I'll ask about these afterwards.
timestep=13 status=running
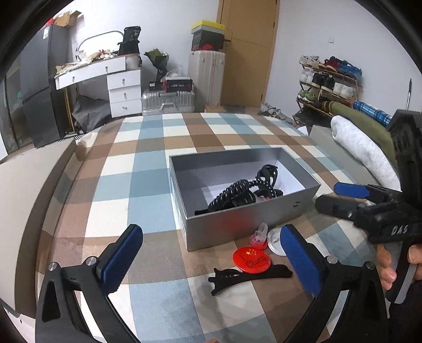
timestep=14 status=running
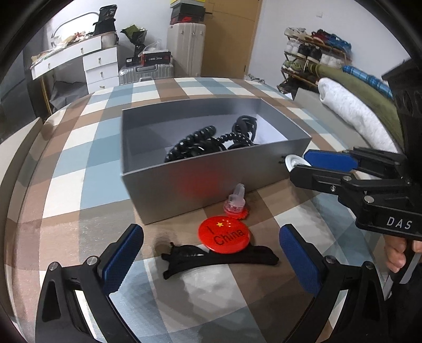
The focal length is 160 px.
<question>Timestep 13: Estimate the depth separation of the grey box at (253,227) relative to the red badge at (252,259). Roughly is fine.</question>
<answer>1 inch</answer>
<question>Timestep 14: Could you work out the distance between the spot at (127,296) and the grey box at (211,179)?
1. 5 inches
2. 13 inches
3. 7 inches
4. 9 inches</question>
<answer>1</answer>
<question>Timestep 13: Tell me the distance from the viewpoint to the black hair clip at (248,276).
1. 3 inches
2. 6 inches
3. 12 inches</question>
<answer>2</answer>
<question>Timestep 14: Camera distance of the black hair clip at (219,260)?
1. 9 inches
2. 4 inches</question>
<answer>2</answer>
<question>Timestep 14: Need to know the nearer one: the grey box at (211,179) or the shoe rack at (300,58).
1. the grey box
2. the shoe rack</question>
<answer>1</answer>
